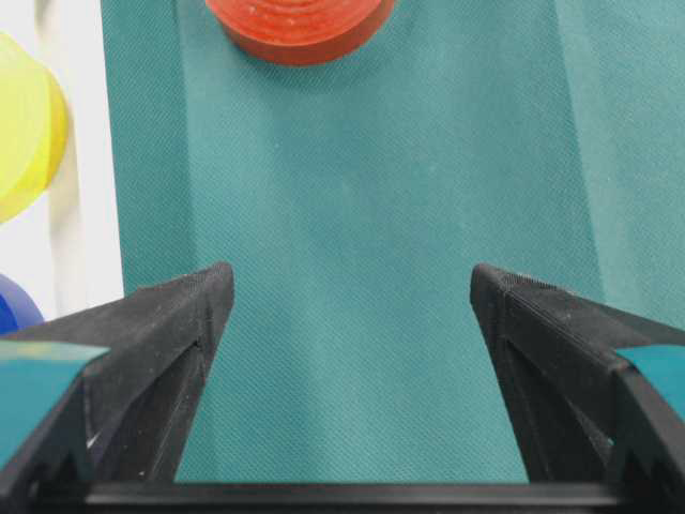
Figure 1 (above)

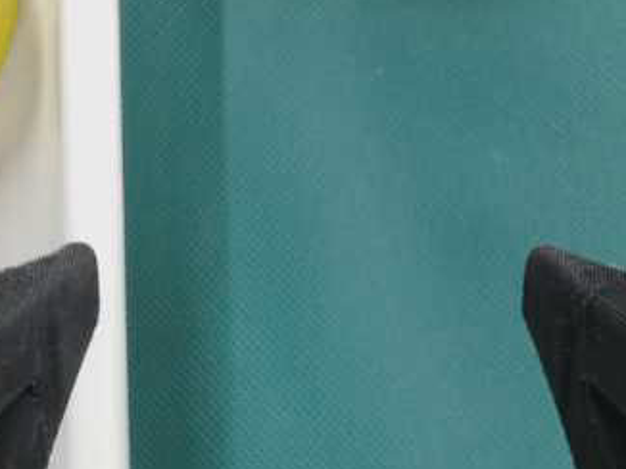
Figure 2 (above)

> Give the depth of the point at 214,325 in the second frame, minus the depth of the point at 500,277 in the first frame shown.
0.103 m
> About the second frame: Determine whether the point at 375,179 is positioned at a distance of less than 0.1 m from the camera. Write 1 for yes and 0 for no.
0
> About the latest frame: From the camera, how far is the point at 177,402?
about 0.246 m
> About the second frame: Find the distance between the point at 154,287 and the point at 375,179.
about 0.050 m
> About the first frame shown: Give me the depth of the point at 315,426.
about 0.232 m
